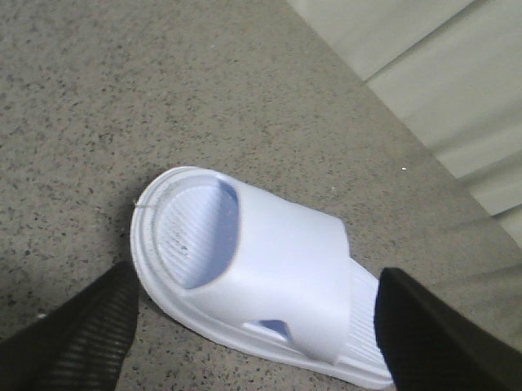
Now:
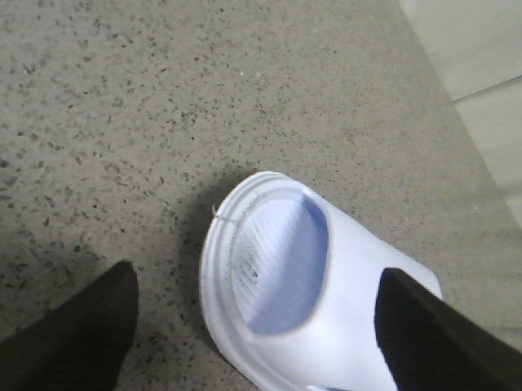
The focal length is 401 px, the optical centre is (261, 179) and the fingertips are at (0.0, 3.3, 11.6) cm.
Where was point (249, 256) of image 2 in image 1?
[175, 234]
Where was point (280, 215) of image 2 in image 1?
[201, 199]
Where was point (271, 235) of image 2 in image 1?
[194, 216]
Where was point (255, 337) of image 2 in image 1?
[187, 292]
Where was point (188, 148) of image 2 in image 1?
[109, 162]
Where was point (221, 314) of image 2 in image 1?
[155, 279]
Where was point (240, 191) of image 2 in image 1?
[155, 184]
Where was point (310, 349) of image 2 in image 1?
[234, 292]
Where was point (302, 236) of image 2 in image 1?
[226, 214]
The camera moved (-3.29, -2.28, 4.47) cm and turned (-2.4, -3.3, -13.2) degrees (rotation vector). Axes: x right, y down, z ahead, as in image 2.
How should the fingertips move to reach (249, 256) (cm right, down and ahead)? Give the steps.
Match in image 1: (175, 234)
Lens distortion: small
With the camera's turn undone = (175, 234) rotated by (2.4, 3.3, 13.2) degrees = (191, 198)
Disparity in x = 191 - 249 = -58 px
Pixels from centre = 191 - 261 = -70 px
Depth = (focal length * move right - pixels from centre * move ahead) / disparity = (401 * (-3.29) - (-70) * 4.47) / (-58) = (-1319.29 - (-312.9)) / (-58) = -1006.39 / (-58) = 17.4 cm
Right of the camera = (x - centre x) * depth / focal length = (249 - 261) * 17.4 / 401 = -0.5 cm
Down from the camera = (y - centre y) * depth / focal length = (256 - 179) * 17.4 / 401 = 3.3 cm
Offset = (right, down, depth) - fingertips = (-0.5, 3.3, 17.4) - (0.0, 3.3, 11.6) = (-0.5, 0.0, 5.8) cm
Would closing now pinch that exact spot? no
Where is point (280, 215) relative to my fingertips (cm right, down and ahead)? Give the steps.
Match in image 1: (201, 199)
Lens distortion: small
With the camera's turn undone = (201, 199) rotated by (2.4, 3.3, 13.2) degrees = (223, 171)
Disparity in x = 223 - 280 = -57 px
Pixels from centre = 223 - 261 = -38 px
Depth = (focal length * move right - pixels from centre * move ahead) / disparity = (401 * (-3.29) - (-38) * 4.47) / (-57) = (-1319.29 - (-169.86)) / (-57) = -1149.43 / (-57) = 20.2 cm
Right of the camera = (x - centre x) * depth / focal length = (280 - 261) * 20.2 / 401 = 1.0 cm
Down from the camera = (y - centre y) * depth / focal length = (215 - 179) * 20.2 / 401 = 1.8 cm
Offset = (right, down, depth) - fingertips = (1.0, 1.8, 20.2) - (0.0, 3.3, 11.6) = (1.0, -1.5, 8.6) cm
Would closing now pinch that exact spot? no
